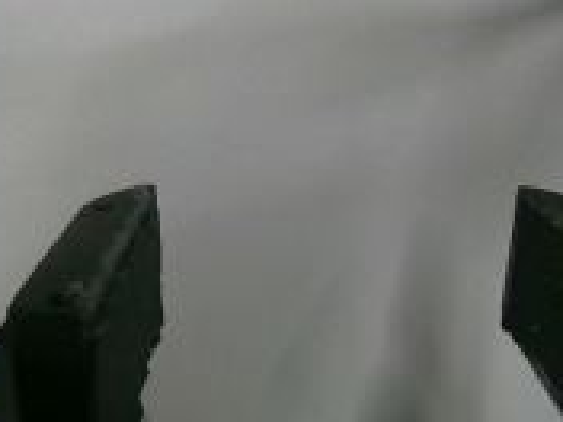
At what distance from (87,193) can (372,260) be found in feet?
0.233

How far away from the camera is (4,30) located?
0.211m

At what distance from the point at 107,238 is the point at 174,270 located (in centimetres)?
7.3

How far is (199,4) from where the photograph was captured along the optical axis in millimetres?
215

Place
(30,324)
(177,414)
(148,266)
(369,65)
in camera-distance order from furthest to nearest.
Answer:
(369,65), (177,414), (148,266), (30,324)

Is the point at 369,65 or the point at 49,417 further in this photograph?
the point at 369,65

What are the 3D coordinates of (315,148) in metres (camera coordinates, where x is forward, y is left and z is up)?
(0.177, -0.008, 0.016)

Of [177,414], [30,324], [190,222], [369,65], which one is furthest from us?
[369,65]

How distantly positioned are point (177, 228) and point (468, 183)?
2.78 inches

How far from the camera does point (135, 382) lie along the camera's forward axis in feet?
0.280

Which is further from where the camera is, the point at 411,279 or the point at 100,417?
the point at 411,279

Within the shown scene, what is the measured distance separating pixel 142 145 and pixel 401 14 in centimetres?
8.8

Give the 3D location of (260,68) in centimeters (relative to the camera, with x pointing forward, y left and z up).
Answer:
(19.6, 0.6, 4.0)

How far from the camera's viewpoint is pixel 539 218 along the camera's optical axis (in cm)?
9.4

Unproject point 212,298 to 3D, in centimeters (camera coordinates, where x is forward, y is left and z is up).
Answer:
(15.2, 1.5, -1.9)

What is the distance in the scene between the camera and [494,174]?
0.170 metres

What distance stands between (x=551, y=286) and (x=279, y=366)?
0.216 feet

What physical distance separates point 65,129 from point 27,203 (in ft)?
0.083

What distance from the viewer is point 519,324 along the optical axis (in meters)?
0.099

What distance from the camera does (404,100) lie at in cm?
18.6

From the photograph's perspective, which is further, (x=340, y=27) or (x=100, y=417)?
(x=340, y=27)

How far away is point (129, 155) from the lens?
0.583 ft

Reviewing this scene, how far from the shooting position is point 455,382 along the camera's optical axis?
13.9cm
